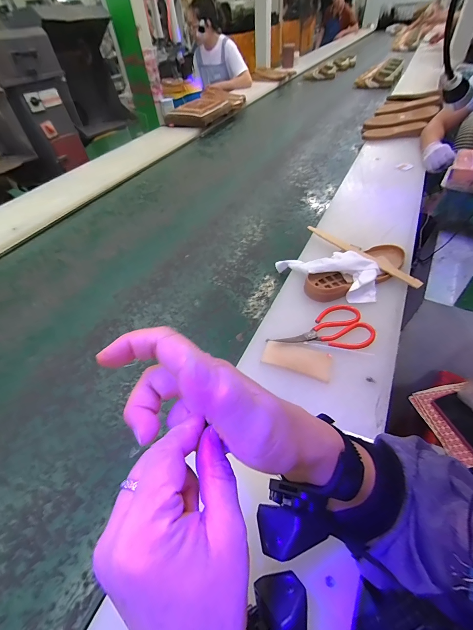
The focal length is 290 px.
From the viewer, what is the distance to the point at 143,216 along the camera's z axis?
1019 millimetres

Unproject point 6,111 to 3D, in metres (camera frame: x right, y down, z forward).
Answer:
(-1.063, -0.942, 1.324)

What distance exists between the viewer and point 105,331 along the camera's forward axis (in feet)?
2.146

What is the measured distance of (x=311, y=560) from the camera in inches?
13.05

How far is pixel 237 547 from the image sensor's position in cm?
14.0

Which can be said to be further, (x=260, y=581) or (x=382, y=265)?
(x=382, y=265)

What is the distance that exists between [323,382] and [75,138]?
1845 millimetres

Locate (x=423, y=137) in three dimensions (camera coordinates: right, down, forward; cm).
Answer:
(75.4, -72.0, 115.9)

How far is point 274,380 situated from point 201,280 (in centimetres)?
37.1

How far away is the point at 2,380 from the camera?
1.898 ft

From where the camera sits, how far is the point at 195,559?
5.00 inches

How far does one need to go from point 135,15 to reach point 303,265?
2003mm

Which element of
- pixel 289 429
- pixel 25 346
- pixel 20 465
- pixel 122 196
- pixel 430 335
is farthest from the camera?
pixel 122 196

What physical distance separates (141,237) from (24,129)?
1.028 m

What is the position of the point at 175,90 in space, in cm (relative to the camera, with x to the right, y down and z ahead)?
(-42.5, -157.7, 200.9)

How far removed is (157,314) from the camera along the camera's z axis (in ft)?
2.282

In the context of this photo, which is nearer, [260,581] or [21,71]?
[260,581]

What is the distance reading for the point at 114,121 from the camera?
197.9 cm

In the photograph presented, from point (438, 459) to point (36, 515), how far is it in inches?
20.55

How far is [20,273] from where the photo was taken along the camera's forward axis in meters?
0.833

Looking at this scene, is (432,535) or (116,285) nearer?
(432,535)

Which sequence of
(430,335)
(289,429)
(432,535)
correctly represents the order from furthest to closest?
(430,335) → (432,535) → (289,429)

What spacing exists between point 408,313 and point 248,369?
53.1 cm
